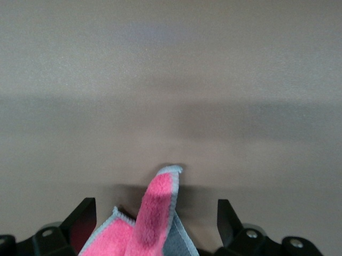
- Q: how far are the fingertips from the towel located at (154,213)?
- I estimate 0.5 in.
